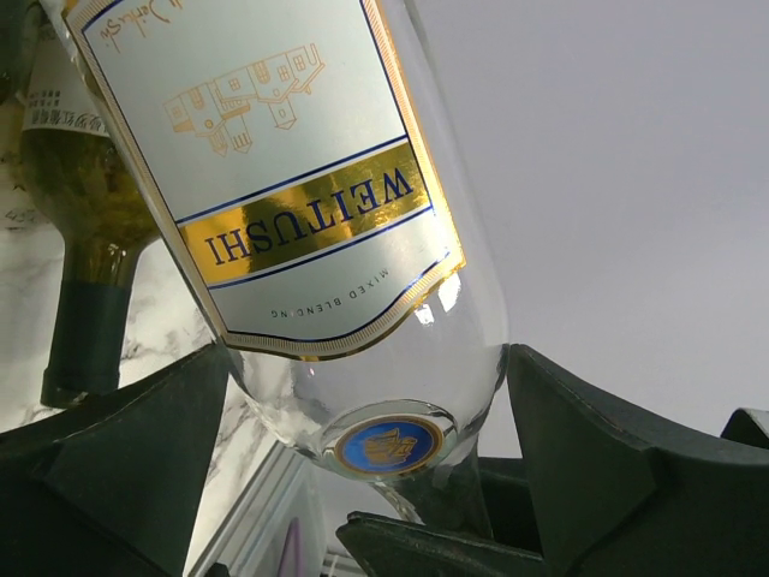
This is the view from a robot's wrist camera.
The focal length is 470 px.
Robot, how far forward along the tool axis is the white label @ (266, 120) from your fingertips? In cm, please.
0.9

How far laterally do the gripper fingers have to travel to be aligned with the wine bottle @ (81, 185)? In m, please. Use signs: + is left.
0.120

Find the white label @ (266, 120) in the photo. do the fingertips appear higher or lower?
Lower

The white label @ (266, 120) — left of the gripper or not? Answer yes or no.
Yes

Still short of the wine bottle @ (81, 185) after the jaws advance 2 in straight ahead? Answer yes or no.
Yes

